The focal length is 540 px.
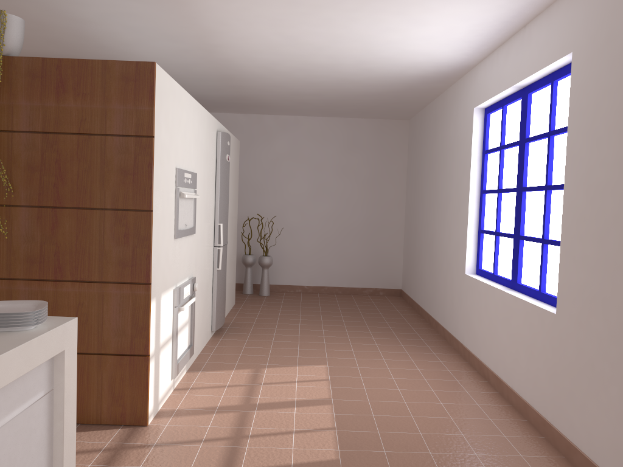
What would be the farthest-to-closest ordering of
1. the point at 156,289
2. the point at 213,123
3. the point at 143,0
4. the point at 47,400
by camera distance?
the point at 213,123 > the point at 143,0 > the point at 156,289 > the point at 47,400

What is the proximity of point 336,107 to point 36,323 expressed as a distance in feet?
17.7

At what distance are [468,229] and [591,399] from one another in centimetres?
225

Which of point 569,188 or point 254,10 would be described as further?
point 254,10

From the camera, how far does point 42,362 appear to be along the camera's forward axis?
71.6 inches

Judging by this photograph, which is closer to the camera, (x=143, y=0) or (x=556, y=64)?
(x=556, y=64)

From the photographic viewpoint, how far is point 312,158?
7615 millimetres

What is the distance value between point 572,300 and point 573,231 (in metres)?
0.36

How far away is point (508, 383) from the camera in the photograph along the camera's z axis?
11.9ft

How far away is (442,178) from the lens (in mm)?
5637

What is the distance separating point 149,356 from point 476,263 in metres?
2.92

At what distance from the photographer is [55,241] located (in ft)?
9.64

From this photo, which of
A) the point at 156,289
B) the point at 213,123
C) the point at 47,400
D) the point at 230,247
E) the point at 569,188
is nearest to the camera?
the point at 47,400

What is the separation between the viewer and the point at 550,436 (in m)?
2.98

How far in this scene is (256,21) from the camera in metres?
3.68

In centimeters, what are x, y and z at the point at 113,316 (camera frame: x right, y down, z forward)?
(-109, 46, 296)

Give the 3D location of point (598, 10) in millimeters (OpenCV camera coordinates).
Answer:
(1416, -1098, 2657)

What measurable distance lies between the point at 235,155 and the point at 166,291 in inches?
124

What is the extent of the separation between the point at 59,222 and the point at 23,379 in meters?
1.35

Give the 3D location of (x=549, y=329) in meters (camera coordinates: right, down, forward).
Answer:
(1.35, 0.55, 3.07)

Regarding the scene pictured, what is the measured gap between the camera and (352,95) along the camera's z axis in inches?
238

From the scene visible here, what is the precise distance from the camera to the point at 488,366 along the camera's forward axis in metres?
4.03

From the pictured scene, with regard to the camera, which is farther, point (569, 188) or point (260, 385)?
point (260, 385)
